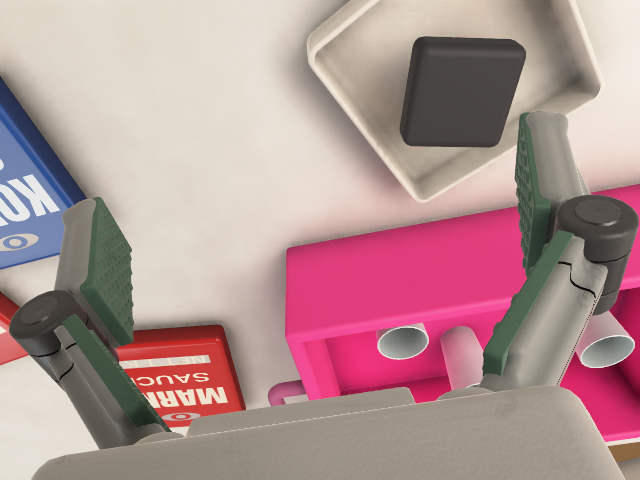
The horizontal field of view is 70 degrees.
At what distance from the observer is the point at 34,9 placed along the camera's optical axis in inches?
14.05

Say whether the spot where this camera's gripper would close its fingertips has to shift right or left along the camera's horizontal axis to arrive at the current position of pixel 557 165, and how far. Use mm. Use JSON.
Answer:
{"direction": "right", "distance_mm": 65}

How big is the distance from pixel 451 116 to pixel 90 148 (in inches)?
12.92

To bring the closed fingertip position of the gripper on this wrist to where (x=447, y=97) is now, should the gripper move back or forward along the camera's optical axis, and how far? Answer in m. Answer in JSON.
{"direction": "forward", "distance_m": 0.182}

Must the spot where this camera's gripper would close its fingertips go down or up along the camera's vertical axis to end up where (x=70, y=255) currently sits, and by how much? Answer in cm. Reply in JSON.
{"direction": "down", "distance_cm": 2.3}

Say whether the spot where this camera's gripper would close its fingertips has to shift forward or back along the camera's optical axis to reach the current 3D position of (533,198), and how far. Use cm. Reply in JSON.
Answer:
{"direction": "back", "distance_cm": 4.7}

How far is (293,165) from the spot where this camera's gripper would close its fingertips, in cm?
30.2

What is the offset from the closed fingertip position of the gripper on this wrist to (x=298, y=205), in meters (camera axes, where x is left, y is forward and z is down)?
(0.019, 0.327, -0.018)

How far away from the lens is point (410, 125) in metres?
0.354

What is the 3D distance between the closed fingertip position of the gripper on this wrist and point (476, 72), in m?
0.231

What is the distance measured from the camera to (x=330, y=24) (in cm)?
35.0

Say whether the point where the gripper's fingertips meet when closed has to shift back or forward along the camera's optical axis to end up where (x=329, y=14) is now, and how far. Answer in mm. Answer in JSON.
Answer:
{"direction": "forward", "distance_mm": 212}

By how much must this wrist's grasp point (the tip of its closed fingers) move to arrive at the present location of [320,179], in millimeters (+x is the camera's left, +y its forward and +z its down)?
(-4, 308, -43)

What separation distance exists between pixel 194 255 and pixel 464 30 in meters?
0.354

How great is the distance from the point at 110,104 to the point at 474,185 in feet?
1.185

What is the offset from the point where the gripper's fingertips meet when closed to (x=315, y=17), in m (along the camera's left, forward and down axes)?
(0.000, 0.213, -0.162)

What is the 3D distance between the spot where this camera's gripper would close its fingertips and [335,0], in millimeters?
269

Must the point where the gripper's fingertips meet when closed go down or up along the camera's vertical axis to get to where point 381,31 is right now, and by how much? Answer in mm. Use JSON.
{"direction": "up", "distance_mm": 152}

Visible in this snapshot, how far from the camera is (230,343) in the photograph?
0.619 m

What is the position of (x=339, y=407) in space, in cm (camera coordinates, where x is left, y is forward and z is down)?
(-0.3, 6.7, 2.5)
